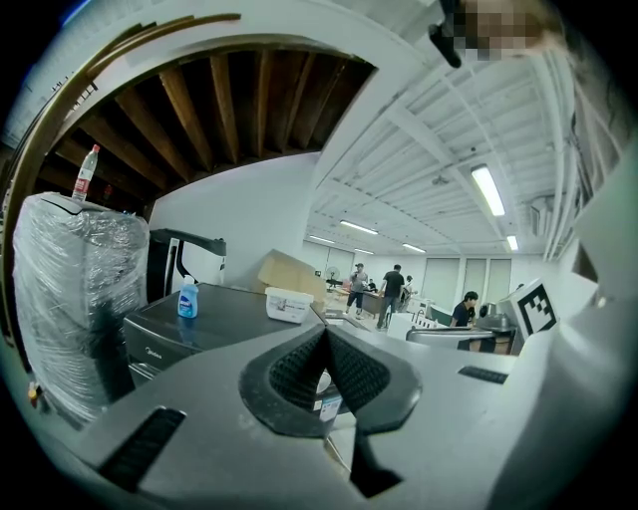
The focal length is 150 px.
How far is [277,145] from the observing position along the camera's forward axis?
138.8 cm

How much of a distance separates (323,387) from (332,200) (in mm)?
3337

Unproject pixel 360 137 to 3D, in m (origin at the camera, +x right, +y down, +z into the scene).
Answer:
(0.385, -1.127, 1.237)

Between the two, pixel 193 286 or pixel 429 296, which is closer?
pixel 193 286

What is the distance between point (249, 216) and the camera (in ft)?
4.92

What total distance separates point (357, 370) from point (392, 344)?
24 mm

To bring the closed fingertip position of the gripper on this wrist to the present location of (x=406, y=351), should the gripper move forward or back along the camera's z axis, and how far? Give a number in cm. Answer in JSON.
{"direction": "back", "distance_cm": 4.8}

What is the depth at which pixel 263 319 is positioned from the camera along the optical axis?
0.46m

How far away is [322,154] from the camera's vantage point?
1608mm

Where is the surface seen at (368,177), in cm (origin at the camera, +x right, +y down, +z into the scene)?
(76.3, -121.1, 221.8)

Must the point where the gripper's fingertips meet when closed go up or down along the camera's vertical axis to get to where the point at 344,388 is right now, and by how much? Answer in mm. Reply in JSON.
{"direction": "down", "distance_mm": 30}

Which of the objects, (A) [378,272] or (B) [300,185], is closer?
(B) [300,185]

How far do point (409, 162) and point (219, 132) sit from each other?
2136 millimetres

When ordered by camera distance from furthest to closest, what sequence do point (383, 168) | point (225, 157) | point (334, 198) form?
point (334, 198) > point (383, 168) > point (225, 157)

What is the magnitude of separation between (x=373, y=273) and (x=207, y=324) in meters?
5.30

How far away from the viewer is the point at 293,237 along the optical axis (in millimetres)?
1752

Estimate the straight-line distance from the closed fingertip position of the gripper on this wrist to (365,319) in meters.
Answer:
4.14

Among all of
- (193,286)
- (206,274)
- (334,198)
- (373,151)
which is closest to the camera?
(193,286)

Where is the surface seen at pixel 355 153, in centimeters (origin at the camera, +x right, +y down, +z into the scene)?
(45.9, -132.3, 177.0)

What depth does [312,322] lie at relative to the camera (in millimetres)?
517

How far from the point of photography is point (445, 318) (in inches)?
138.86

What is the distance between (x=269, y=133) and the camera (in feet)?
3.99

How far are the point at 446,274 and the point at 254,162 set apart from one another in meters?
5.76

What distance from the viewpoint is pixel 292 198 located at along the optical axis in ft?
5.55

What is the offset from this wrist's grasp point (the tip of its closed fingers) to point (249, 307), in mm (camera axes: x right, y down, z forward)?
(-281, 157, 417)

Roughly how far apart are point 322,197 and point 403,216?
1849 mm
